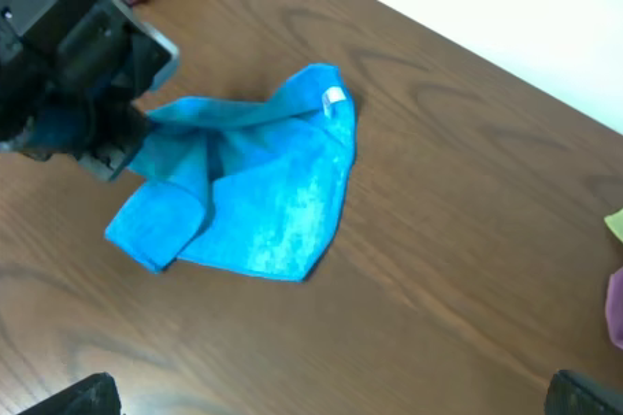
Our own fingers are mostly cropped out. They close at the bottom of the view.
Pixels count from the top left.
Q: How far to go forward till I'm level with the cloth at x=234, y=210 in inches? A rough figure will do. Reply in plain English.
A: Looking down the gripper's axis, the fingertips are behind the cloth at x=234, y=210 by 14 inches.
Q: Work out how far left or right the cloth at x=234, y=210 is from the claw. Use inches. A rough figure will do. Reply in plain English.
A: With respect to the gripper tips, the lateral displacement of the cloth at x=234, y=210 is 4 inches left.
